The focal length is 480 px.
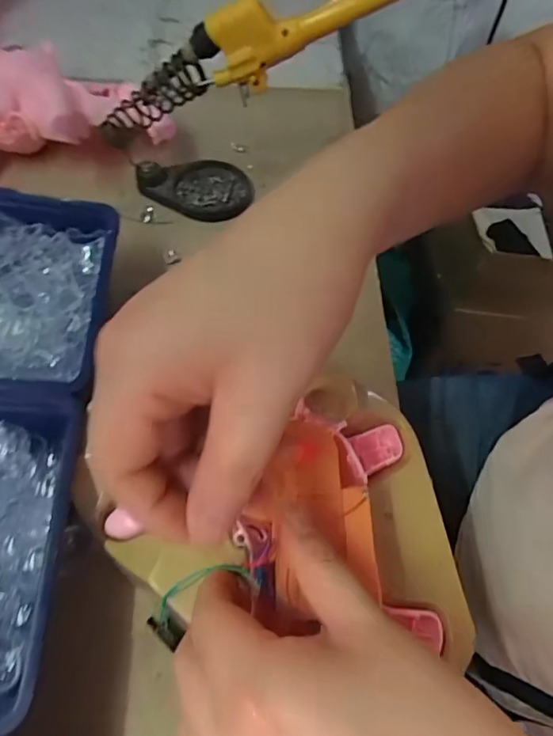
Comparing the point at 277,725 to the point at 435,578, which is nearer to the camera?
the point at 277,725

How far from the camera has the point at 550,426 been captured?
1.047ft

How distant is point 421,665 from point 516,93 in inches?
10.25

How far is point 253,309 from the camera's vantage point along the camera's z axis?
13.7 cm

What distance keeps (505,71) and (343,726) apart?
0.952 ft

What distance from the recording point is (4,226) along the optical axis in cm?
30.8

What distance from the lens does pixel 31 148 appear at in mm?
390

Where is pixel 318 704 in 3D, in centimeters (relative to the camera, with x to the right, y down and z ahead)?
(1.1, 9.0, 12.8)

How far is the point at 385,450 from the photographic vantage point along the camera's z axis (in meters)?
0.272

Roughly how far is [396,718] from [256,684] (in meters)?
0.038

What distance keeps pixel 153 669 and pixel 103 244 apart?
0.248m

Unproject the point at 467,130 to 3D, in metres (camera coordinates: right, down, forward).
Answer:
(0.093, -0.117, 0.235)

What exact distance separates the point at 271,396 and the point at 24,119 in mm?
366

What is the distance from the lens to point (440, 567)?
9.20 inches

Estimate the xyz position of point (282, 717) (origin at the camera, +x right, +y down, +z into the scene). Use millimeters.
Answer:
(2, 93, 127)

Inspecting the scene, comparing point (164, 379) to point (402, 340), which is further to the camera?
point (402, 340)

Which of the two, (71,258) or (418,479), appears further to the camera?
(71,258)

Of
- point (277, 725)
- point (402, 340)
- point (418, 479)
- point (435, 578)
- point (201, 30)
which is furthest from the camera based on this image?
point (402, 340)

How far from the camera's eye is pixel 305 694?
13.0 cm

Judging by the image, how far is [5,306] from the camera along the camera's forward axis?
28.9 centimetres

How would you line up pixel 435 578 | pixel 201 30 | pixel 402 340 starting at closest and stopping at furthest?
1. pixel 435 578
2. pixel 201 30
3. pixel 402 340

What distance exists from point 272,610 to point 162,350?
13.5cm

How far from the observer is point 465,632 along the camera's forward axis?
0.728 ft
